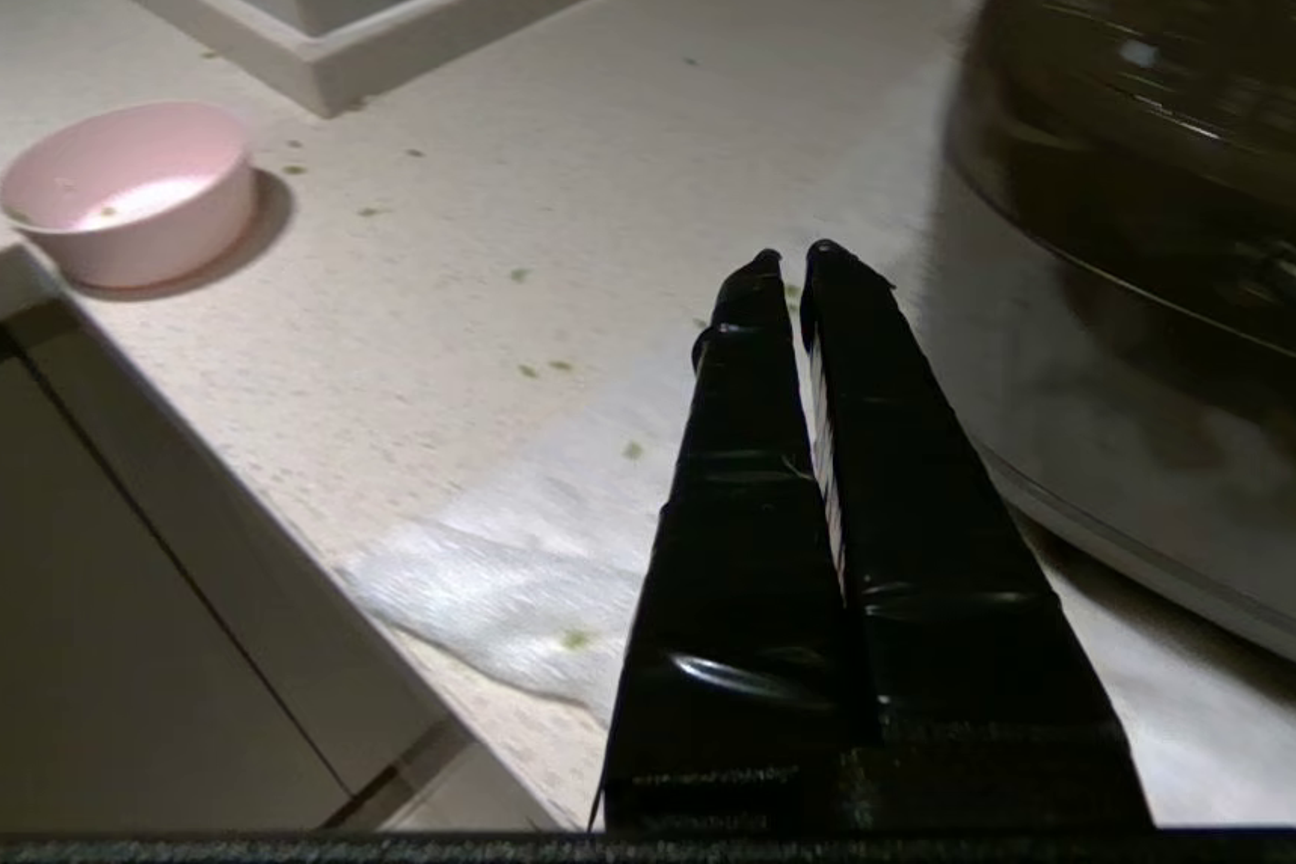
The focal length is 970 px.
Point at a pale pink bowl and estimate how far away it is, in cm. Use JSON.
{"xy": [128, 190], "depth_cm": 54.8}
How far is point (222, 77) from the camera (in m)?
0.65
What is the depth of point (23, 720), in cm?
68.0
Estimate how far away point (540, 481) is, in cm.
39.4
